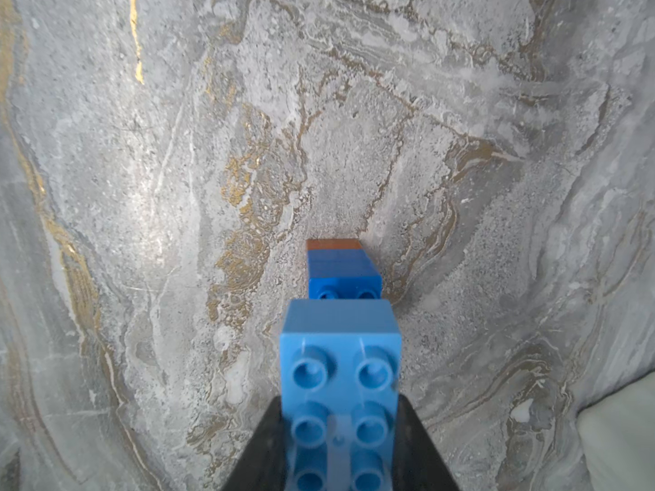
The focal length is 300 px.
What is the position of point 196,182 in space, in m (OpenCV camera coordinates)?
(-0.070, -0.032, 0.168)

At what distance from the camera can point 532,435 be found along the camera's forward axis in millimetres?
244

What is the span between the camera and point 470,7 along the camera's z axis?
155 mm

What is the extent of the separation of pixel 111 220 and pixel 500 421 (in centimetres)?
30.0

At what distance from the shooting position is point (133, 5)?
144 mm

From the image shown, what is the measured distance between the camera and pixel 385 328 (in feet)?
0.269

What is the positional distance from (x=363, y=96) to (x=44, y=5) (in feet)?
0.494

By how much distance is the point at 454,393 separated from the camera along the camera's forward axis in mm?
224

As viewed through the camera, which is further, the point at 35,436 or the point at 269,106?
the point at 35,436

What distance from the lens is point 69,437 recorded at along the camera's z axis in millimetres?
204

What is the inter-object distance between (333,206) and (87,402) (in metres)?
0.191

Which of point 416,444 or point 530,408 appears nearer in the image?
point 416,444

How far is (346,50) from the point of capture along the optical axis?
15.6cm

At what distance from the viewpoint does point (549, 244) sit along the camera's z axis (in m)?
0.197

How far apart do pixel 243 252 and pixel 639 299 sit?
11.38 inches

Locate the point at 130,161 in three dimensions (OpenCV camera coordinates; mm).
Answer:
(-101, -41, 162)

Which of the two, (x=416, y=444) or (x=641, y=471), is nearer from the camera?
(x=416, y=444)
